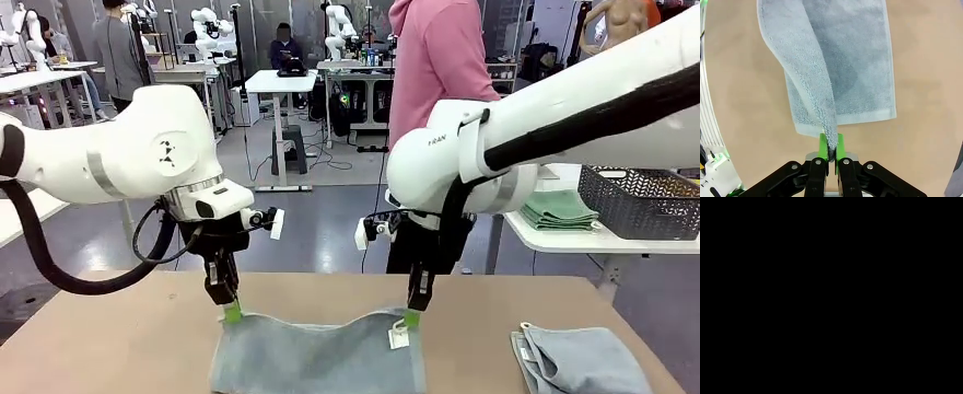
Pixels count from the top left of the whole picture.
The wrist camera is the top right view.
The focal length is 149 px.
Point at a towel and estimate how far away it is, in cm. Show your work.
Location: (839, 61)
Endpoints: (785, 78), (893, 69)
Size in pixels = √((893 − 785)² + (78 − 69)²) = 108 px
True size ≈ 18.3 cm
Depth = focal length × true size / size in pixels = 149 × 18.3 / 108 = 25.2 cm
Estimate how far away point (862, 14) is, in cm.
21.0
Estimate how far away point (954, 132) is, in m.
0.246
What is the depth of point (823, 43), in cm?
22.7
